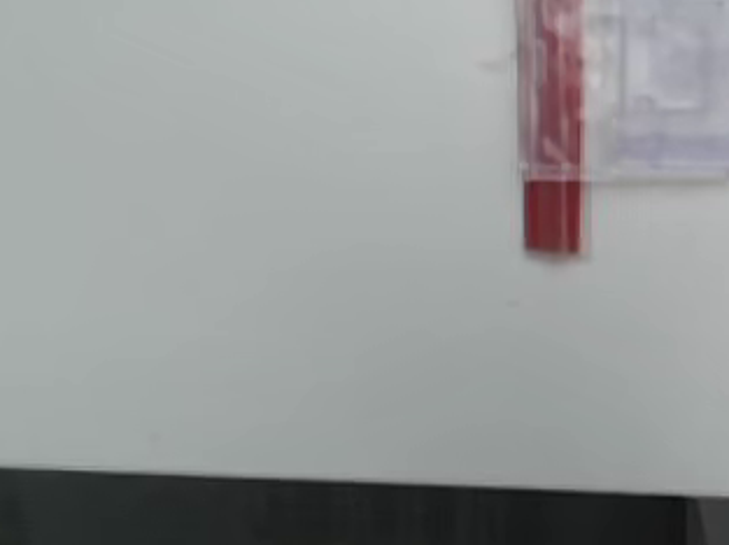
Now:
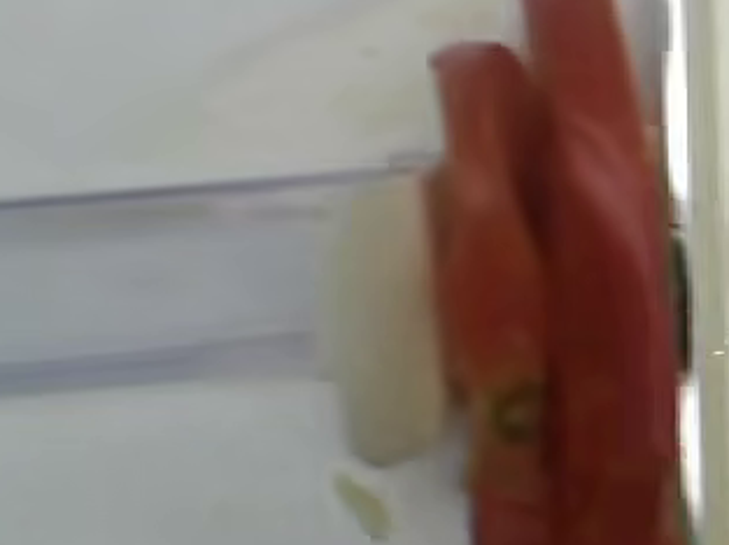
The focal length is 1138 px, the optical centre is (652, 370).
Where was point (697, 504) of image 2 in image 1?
out of view
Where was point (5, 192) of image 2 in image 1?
out of view
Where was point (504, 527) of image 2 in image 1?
out of view
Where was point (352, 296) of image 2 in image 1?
out of view
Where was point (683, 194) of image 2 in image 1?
out of view
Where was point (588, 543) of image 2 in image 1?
out of view
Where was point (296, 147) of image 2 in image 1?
out of view
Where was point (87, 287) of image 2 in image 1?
out of view
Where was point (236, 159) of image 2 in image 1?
out of view
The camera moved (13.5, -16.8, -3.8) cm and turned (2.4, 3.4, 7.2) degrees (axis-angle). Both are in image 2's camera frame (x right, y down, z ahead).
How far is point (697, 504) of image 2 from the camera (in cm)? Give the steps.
Match in image 1: out of view, so can't triangulate
Depth: about 21.8 cm
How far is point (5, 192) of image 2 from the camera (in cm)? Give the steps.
Match in image 1: out of view, so can't triangulate
Depth: about 19.7 cm
